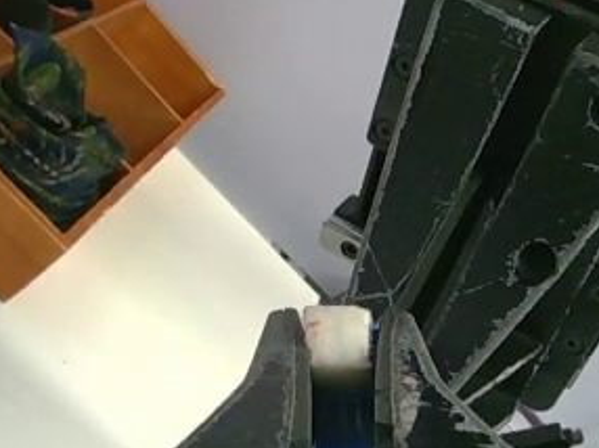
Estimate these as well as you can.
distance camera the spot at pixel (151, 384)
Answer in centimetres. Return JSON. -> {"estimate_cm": 44.6}
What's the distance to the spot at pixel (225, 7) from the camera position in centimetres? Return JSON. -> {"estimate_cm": 61.3}
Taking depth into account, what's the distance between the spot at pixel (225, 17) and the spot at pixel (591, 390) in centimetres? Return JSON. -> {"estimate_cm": 45.9}
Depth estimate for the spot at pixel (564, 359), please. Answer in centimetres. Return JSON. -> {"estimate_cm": 19.8}
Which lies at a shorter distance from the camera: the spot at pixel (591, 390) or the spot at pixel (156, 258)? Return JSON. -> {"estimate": "spot at pixel (156, 258)"}
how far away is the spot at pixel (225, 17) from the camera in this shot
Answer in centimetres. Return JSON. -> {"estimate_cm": 61.6}
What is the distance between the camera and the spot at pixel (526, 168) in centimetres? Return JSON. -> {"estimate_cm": 15.6}
